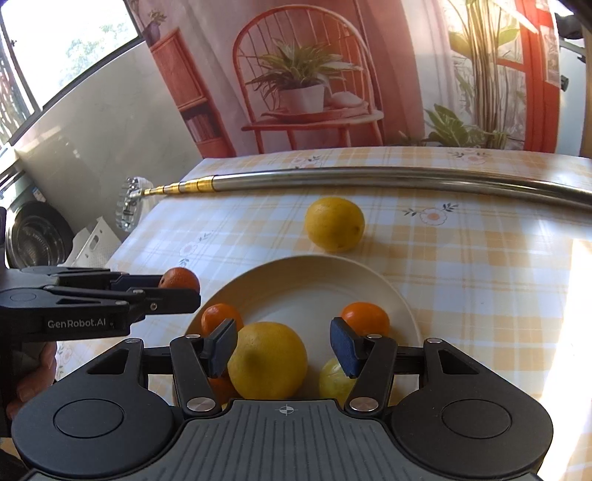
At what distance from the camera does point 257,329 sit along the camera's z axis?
161 millimetres

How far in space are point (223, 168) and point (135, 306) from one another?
46.1cm

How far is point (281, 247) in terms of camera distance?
1.052 ft

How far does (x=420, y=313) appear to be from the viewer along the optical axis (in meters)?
0.209

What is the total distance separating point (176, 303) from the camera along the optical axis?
18.2 cm

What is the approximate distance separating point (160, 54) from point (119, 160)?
61.2 centimetres

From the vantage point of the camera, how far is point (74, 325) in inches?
4.39

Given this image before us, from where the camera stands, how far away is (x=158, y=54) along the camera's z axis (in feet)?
2.351

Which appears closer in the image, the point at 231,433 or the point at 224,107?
the point at 231,433

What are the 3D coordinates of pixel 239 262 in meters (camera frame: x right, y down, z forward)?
(-0.053, 0.004, 0.325)

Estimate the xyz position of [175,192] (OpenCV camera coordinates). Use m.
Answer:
(-0.223, -0.137, 0.526)

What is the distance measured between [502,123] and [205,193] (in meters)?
0.708

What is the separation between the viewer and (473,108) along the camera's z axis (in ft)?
1.584

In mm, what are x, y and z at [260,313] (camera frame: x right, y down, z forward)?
(-23, 50, 257)

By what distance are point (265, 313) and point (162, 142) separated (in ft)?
4.062

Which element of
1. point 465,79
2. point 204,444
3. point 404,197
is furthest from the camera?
point 465,79

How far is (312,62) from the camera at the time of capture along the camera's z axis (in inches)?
23.33

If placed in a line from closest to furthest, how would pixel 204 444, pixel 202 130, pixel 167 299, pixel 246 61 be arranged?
pixel 204 444 → pixel 167 299 → pixel 246 61 → pixel 202 130

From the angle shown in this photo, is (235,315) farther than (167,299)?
Yes

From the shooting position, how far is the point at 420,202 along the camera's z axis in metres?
0.299

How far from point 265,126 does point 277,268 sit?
71.9 cm

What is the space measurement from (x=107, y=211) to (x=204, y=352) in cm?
149.0

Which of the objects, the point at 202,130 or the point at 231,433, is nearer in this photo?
the point at 231,433
